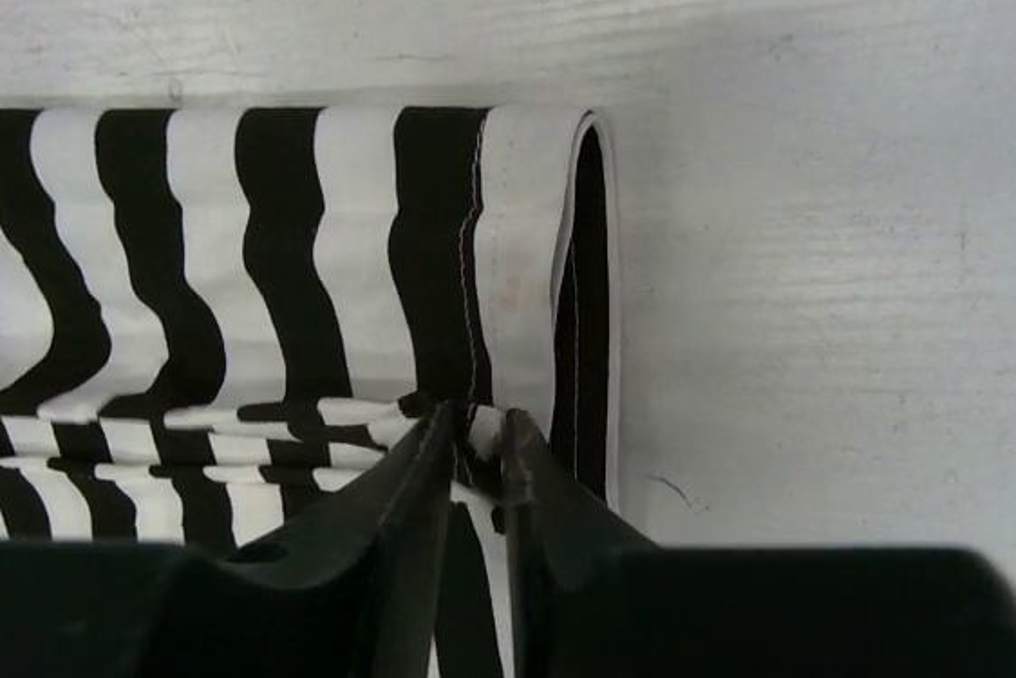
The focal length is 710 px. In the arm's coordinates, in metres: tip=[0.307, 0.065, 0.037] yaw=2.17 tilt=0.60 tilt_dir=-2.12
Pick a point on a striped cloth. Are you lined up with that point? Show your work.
Striped cloth: at (199, 230)
Going straight down, the gripper lands at: (486, 414)
Offset right in the image ≈ -0.074 m
Offset up in the image ≈ 0.035 m
Image right, in the arm's axes = (cos(yaw), sin(yaw)) = (cos(2.17), sin(2.17)) = (-0.564, 0.826)
Image up, in the arm's axes = (-sin(yaw), cos(yaw)) = (-0.826, -0.564)
Move = offset right × image right + offset up × image up = -0.074 × (-0.564, 0.826) + 0.035 × (-0.826, -0.564) = (0.013, -0.081) m
Goal = tip + move = (0.307, 0.065) + (0.013, -0.081) = (0.320, -0.016) m
Length of the move = √(0.013² + (-0.081)²) = 0.082 m
Lined up (within 0.02 m)? 0.082 ≥ 0.02, so no
